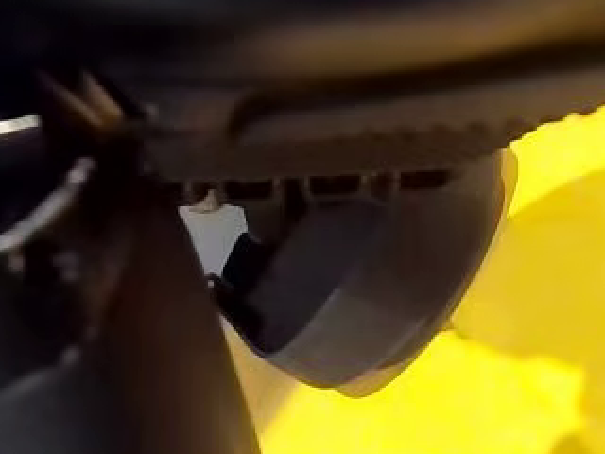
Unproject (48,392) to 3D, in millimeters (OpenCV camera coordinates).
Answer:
(-21, 14, 45)

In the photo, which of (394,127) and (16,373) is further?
(394,127)

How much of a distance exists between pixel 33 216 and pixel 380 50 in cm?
3.4

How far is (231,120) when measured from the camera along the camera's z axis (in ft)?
0.204

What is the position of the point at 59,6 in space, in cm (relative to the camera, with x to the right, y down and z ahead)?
(-1.9, -1.7, 4.7)

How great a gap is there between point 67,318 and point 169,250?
0.021 m

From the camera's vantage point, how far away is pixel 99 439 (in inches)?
1.91

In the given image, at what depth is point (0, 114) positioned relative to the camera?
54 mm

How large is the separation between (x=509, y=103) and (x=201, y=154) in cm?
3.4

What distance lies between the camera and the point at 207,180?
2.92 inches

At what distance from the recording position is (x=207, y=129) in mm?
63

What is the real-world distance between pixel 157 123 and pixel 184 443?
0.112ft

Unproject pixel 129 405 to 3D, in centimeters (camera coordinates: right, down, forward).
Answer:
(-1.6, 1.7, 5.2)

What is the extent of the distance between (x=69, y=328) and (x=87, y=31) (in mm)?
25

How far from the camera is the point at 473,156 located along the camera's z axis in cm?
7.9

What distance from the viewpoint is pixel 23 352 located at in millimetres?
44

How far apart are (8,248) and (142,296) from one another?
0.052 ft

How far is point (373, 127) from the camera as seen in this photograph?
6.7 cm

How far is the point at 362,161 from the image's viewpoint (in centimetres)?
7.4
